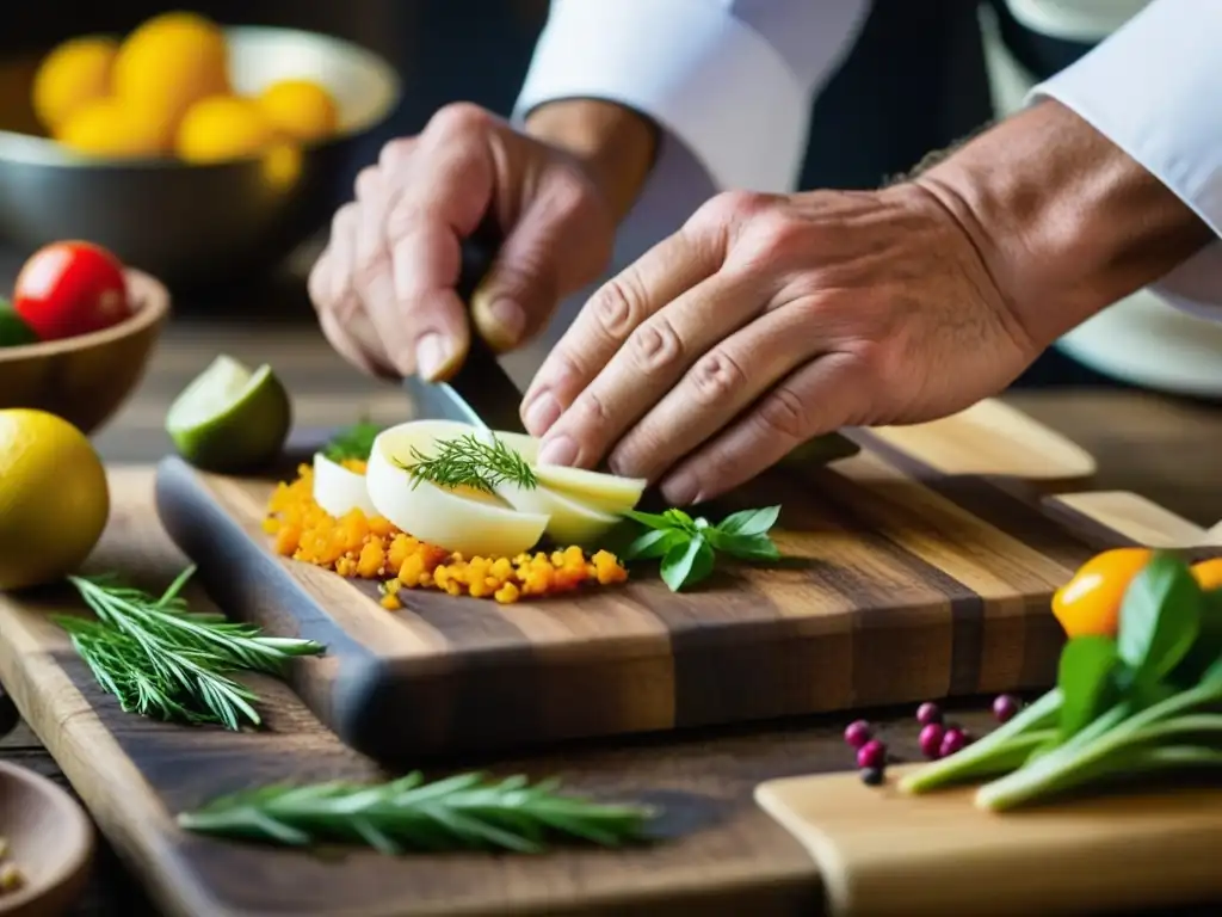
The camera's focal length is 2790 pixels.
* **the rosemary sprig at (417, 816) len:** 13 centimetres
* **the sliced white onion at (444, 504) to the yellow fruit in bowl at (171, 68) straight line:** 65 centimetres
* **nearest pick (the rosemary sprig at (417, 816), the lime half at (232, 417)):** The rosemary sprig
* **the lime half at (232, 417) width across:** 5 centimetres
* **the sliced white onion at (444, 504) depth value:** 90 centimetres
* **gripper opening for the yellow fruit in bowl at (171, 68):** 6 centimetres
